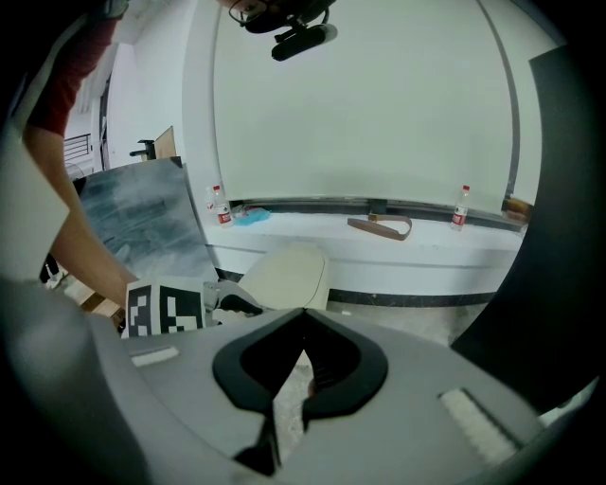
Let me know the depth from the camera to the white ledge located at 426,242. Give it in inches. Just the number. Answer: 18.2
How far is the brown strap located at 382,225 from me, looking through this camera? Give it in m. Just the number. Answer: 0.551
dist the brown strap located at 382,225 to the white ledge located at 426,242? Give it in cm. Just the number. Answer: 19.2
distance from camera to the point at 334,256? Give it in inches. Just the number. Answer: 22.4
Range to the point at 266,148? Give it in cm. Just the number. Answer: 62.9
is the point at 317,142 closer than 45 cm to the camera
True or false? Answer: false
